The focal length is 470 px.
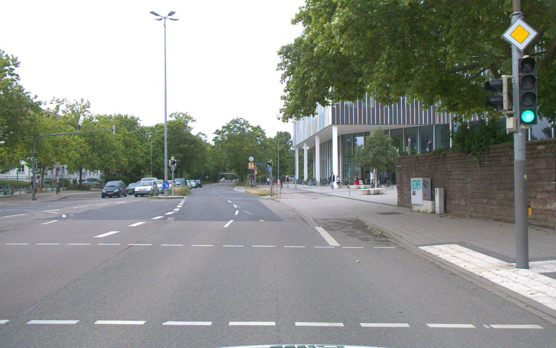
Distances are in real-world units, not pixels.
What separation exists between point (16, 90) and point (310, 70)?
37.8 metres

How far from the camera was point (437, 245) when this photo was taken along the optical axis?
424 inches

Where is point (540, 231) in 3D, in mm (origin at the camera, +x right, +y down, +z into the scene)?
(6487, 1452, 11739)

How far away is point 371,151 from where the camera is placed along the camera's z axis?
47061mm

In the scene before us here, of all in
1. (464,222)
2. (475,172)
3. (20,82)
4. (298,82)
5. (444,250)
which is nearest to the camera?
(444,250)

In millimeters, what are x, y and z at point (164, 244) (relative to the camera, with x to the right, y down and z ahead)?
(-2776, 1633, 11009)

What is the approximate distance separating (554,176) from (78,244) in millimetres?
12030

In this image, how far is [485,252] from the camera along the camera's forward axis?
948 cm

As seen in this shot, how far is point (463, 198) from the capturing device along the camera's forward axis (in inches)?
659

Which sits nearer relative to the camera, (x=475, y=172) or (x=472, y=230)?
(x=472, y=230)

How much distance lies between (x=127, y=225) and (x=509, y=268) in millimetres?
11490

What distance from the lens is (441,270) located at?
8004mm

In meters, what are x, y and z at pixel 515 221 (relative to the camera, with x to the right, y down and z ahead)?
(6.97, 1.42, 14.01)

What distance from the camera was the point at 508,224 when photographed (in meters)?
13.5

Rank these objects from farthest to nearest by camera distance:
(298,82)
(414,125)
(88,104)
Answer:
(88,104), (414,125), (298,82)

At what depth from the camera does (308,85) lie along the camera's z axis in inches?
677

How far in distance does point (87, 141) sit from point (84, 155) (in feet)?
6.51

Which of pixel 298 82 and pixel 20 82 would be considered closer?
pixel 298 82

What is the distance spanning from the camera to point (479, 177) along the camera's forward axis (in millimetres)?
15839

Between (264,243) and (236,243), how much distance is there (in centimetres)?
69

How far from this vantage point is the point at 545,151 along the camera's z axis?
12640 mm

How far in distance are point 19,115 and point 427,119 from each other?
48273mm

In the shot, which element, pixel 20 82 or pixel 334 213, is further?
pixel 20 82
